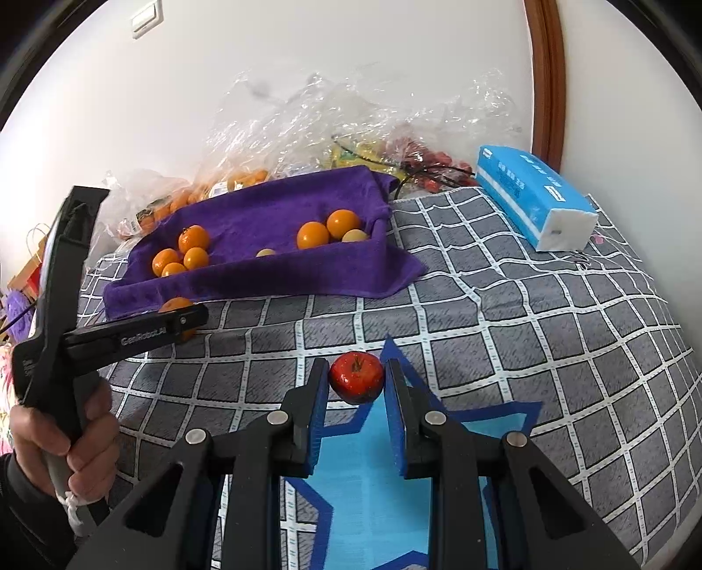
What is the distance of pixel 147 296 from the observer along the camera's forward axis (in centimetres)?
24.0

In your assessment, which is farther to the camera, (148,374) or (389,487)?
(148,374)

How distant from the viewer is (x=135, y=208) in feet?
1.14

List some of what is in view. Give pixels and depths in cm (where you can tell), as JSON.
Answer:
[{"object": "orange", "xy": [175, 303]}, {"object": "small red apple", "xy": [356, 377], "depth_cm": 10.3}, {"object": "grey checked cloth", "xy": [548, 316], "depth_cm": 16.2}, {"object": "blue tissue pack", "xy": [533, 204], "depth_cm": 21.5}]

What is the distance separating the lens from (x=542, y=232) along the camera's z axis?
8.30 inches

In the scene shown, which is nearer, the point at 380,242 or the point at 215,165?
the point at 380,242

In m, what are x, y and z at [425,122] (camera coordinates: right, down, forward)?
(0.119, -0.302, 0.380)

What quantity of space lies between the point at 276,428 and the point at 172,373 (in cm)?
18.0

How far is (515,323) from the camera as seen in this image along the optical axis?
0.17 metres

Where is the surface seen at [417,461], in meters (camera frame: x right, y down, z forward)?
(0.016, 0.044, 0.062)

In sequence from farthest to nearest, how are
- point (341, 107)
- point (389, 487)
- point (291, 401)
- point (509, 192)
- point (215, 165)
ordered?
point (215, 165) → point (341, 107) → point (509, 192) → point (389, 487) → point (291, 401)

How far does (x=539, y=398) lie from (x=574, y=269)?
140 millimetres

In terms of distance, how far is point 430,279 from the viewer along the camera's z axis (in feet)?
0.74

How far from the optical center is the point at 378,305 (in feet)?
0.68

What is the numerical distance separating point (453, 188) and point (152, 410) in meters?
0.43

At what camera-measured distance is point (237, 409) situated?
161 mm

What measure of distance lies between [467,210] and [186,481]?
0.34 metres

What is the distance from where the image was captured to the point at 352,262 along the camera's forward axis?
217 mm
